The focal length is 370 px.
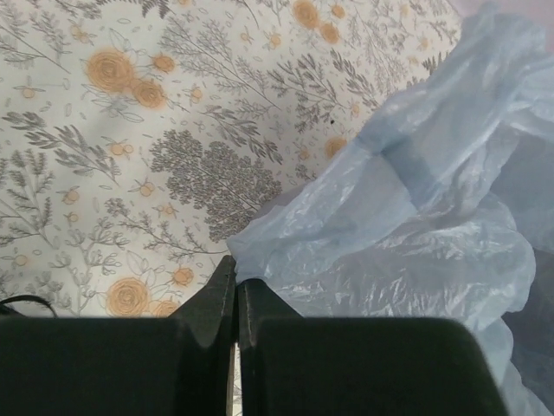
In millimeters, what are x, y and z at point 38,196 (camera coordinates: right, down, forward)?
(-209, -10, 308)

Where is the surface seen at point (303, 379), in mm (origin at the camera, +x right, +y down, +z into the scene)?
(2, 14, 31)

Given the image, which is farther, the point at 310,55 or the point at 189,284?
the point at 310,55

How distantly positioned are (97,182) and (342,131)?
305 millimetres

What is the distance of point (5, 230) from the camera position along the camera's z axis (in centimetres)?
29.3

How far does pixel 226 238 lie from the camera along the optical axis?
0.39 meters

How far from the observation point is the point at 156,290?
1.148 feet

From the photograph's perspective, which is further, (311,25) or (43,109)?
(311,25)

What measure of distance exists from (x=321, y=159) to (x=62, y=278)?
31.3cm

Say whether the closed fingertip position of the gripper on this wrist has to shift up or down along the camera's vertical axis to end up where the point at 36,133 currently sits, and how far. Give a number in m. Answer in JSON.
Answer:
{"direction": "up", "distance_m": 0.087}

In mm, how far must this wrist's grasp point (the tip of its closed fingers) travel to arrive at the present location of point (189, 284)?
237

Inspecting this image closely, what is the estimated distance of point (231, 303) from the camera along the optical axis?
0.10 m

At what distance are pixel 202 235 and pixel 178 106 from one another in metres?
0.14

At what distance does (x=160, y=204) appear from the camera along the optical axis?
0.36m

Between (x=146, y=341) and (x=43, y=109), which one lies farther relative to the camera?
(x=43, y=109)

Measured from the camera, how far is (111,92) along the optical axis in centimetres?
34.9

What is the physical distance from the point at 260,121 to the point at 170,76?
0.11 meters

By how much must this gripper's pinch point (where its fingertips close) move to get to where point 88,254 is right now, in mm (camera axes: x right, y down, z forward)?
(-156, 22, 175)

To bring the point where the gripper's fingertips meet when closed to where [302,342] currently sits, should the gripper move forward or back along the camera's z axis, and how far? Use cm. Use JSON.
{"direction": "back", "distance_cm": 11.5}

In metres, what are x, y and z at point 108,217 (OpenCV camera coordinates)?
(-0.158, 0.009, 0.335)

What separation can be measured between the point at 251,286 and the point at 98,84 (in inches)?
12.65

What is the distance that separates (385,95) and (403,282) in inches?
16.31

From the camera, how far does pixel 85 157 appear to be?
331 millimetres

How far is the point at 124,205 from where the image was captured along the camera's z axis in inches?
13.54

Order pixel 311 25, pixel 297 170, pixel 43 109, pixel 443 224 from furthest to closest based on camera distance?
pixel 311 25, pixel 297 170, pixel 43 109, pixel 443 224

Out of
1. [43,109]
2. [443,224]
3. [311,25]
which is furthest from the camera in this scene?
[311,25]

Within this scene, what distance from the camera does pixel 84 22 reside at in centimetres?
34.4
